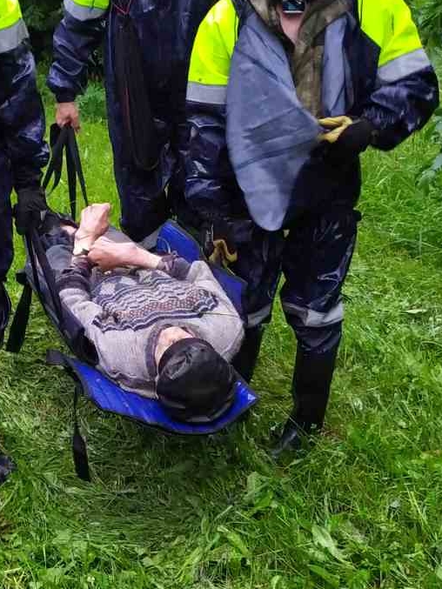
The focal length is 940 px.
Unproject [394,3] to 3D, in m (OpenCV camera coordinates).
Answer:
(0.56, -0.95, 3.25)

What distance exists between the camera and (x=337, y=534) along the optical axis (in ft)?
10.9

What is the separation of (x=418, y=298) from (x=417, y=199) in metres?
1.34

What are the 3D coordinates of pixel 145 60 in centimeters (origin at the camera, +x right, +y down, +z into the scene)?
(-33, -99, 407)

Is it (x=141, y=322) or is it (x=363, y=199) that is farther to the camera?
(x=363, y=199)

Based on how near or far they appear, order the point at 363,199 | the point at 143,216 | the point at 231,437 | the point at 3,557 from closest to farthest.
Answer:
1. the point at 3,557
2. the point at 231,437
3. the point at 143,216
4. the point at 363,199

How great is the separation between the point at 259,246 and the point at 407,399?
3.49ft

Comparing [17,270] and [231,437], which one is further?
[17,270]

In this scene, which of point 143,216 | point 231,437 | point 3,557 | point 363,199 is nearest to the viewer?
point 3,557

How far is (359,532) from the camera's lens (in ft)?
11.0

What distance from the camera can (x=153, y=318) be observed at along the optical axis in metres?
3.41

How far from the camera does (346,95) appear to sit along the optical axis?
3276 mm

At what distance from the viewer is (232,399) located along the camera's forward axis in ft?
10.5

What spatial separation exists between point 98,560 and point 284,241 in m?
1.36

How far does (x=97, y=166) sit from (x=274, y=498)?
3886 mm

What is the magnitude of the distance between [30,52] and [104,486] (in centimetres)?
163

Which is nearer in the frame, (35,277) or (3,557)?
(3,557)

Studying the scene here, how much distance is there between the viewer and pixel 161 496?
3573mm

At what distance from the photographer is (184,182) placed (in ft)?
13.6

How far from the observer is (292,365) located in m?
4.53

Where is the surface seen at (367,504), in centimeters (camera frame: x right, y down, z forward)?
(53, 76, 346)

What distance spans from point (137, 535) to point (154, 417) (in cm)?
48

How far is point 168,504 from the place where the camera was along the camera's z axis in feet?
11.6
